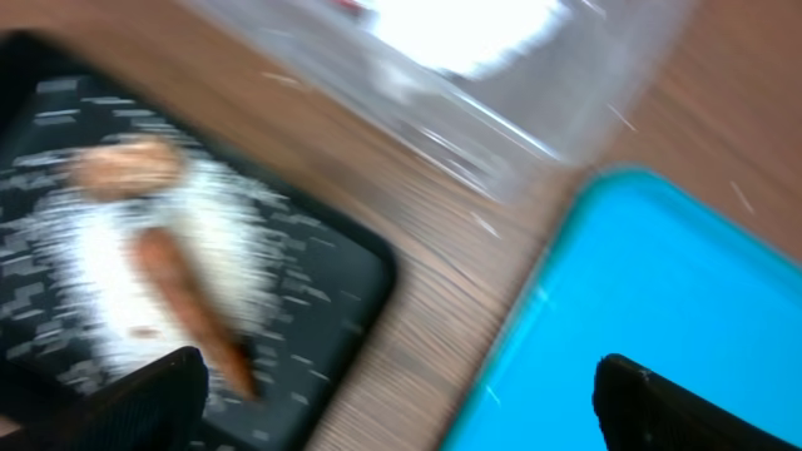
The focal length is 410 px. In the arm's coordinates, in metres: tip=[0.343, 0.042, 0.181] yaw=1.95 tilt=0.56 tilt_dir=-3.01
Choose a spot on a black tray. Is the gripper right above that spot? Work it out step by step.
Black tray: at (348, 267)
Going straight down, the gripper lands at: (359, 299)
Offset right in the image ≈ -0.008 m
Offset up in the image ≈ 0.021 m
Image right, in the arm's axes = (cos(yaw), sin(yaw)) = (cos(1.95), sin(1.95)) = (-0.370, 0.929)
Image up, in the arm's axes = (-sin(yaw), cos(yaw)) = (-0.929, -0.370)
Move = offset right × image right + offset up × image up = -0.008 × (-0.370, 0.929) + 0.021 × (-0.929, -0.370) = (-0.017, -0.015) m
New position = tip + move = (0.343, 0.042) + (-0.017, -0.015) = (0.326, 0.027) m
Length of the move = √((-0.017)² + (-0.015)²) = 0.023 m
Lined up (within 0.02 m)? 0.023 ≥ 0.02, so no
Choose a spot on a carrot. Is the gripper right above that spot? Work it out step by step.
Carrot: at (159, 261)
Going straight down, the gripper lands at: (359, 299)
Offset right in the image ≈ -0.118 m
Offset up in the image ≈ 0.025 m
Image right, in the arm's axes = (cos(yaw), sin(yaw)) = (cos(1.95), sin(1.95)) = (-0.370, 0.929)
Image up, in the arm's axes = (-sin(yaw), cos(yaw)) = (-0.929, -0.370)
Move = offset right × image right + offset up × image up = -0.118 × (-0.370, 0.929) + 0.025 × (-0.929, -0.370) = (0.020, -0.119) m
New position = tip + move = (0.343, 0.042) + (0.020, -0.119) = (0.363, -0.077) m
Length of the move = √(0.020² + (-0.119)²) = 0.121 m
Lined up (within 0.02 m)? 0.121 ≥ 0.02, so no
